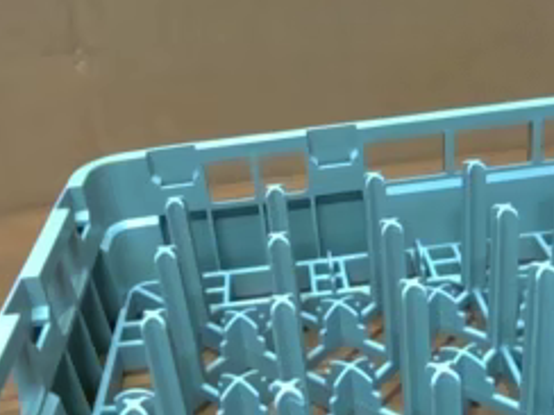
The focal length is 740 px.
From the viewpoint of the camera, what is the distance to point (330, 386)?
0.346m

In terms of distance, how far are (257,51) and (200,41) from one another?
45 mm

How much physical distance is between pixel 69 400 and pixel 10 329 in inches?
2.79

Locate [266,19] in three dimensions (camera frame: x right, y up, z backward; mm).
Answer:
(-8, 145, -567)

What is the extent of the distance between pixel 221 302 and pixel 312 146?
0.110 m

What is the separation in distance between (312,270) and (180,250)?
81mm

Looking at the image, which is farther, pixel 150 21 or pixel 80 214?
pixel 150 21

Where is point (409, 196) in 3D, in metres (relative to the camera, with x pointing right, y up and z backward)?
(0.079, 0.007, -0.438)

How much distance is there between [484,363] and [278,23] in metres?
0.316

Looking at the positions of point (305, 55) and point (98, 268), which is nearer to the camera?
point (98, 268)

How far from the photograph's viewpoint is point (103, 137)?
610 mm

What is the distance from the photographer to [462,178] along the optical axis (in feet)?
1.377

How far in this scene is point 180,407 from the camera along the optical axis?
0.315 m

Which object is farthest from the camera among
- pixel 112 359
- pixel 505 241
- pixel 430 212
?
pixel 430 212

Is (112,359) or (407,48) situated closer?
(112,359)

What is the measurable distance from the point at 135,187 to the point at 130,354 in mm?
98

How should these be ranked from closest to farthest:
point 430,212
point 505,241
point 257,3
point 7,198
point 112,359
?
point 505,241
point 112,359
point 430,212
point 257,3
point 7,198

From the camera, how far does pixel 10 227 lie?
2.003 ft

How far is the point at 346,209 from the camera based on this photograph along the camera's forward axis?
0.449m

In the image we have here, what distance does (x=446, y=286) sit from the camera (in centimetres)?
43.0

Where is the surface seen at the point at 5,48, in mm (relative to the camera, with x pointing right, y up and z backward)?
(-211, 124, -575)

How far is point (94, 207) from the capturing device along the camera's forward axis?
1.401ft

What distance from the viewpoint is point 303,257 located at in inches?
18.08
